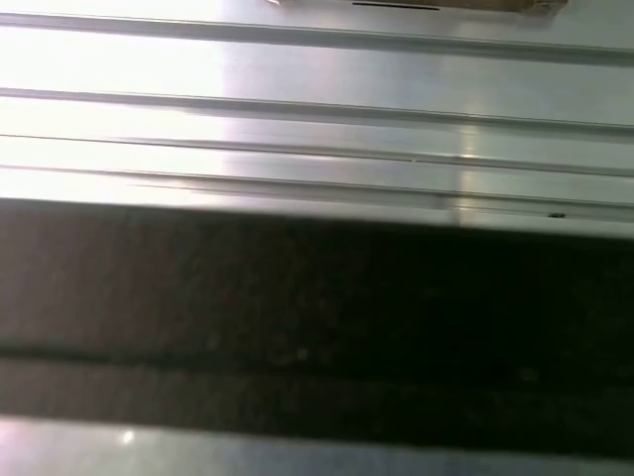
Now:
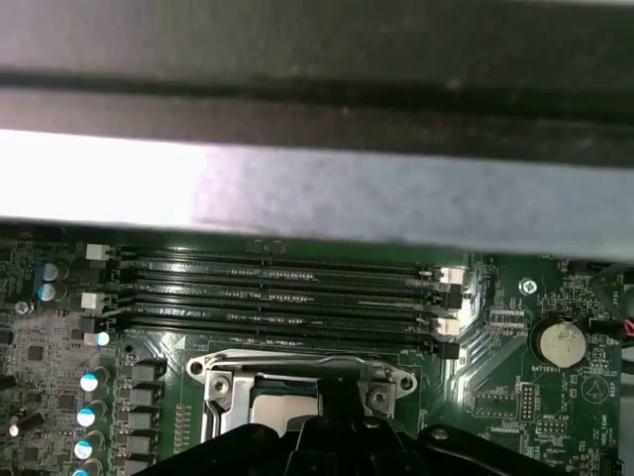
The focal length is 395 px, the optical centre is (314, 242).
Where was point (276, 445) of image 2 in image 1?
out of view
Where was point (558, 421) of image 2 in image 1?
out of view
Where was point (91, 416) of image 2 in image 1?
out of view
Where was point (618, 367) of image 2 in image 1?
out of view
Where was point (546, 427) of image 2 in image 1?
out of view
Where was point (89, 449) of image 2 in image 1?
out of view
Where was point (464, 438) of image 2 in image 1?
out of view
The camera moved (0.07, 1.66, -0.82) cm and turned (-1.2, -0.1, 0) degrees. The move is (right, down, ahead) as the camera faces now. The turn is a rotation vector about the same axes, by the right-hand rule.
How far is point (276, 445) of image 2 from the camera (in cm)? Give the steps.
In image 1: out of view, so can't triangulate
Depth ≈ 10.3 cm
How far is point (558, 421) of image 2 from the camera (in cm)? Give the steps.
In image 1: out of view, so can't triangulate
Depth ≈ 17.4 cm
